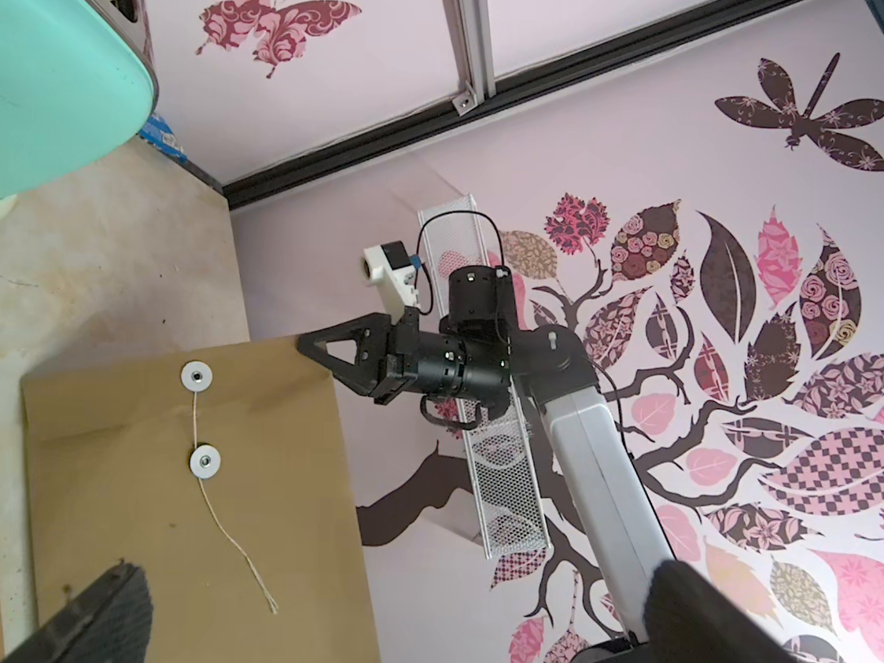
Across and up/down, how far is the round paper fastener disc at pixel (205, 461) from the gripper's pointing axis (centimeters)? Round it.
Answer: 15 centimetres to the left and 21 centimetres down
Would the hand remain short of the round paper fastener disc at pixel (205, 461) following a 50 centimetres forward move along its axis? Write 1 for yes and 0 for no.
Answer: 0
